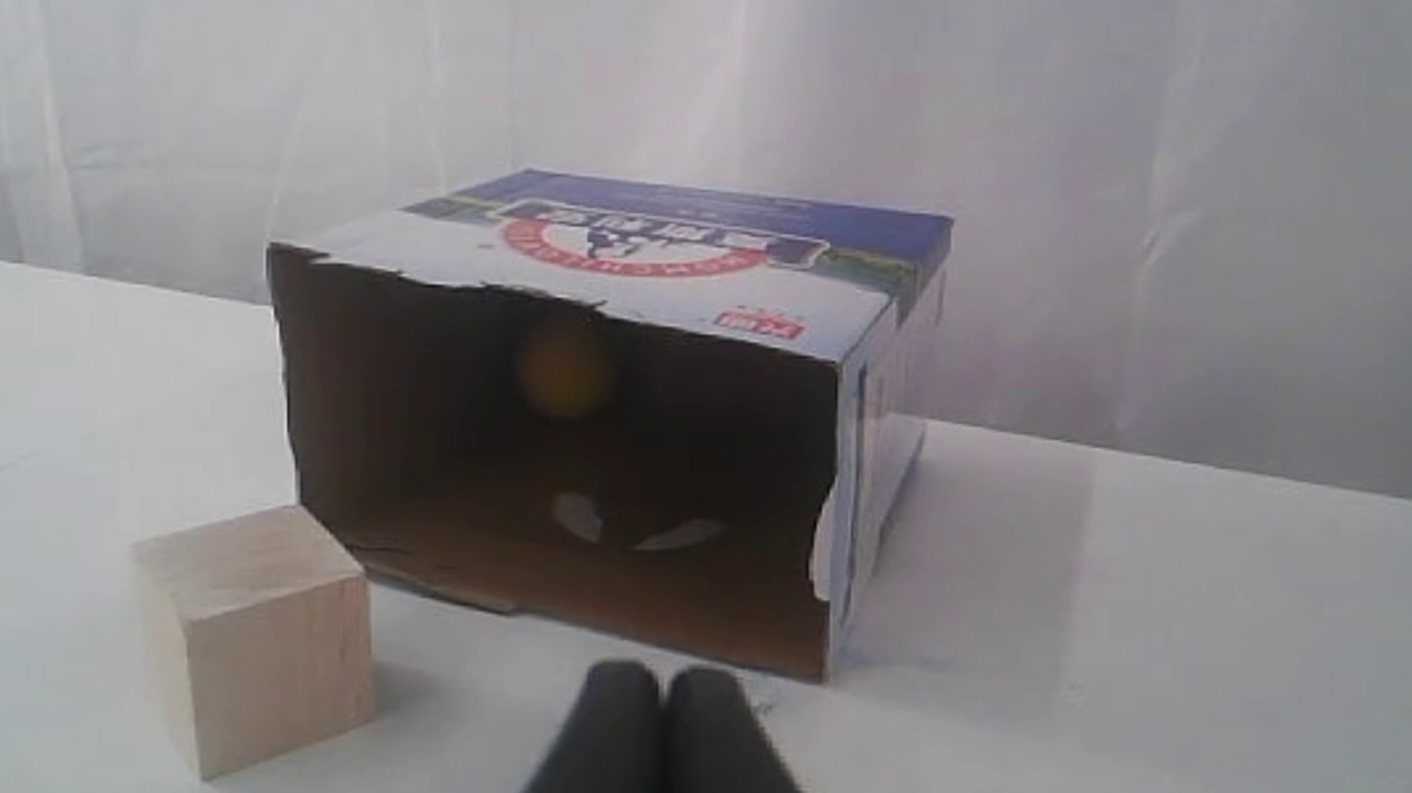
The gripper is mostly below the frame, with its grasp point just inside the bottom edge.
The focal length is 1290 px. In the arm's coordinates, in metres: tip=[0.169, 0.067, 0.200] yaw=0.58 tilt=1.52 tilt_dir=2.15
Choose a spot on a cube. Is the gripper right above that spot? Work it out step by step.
Cube: at (254, 604)
Spot straight below the gripper: below the picture
Error right in the picture: about -0.127 m
Error up in the picture: about 0.260 m
Picture right, in the arm's axes = (cos(yaw), sin(yaw)) = (cos(0.58), sin(0.58)) = (0.836, 0.548)
Picture up, in the arm's axes = (-sin(yaw), cos(yaw)) = (-0.548, 0.836)
Move = error right * picture right + error up * picture up = -0.127 * (0.836, 0.548) + 0.260 * (-0.548, 0.836) = (-0.249, 0.148) m
Goal = tip + move = (0.169, 0.067) + (-0.249, 0.148) = (-0.080, 0.215) m
Length of the move = sqrt((-0.249)^2 + 0.148^2) = 0.290 m
Lined up (within 0.02 m)? 0.290 >= 0.02, so no
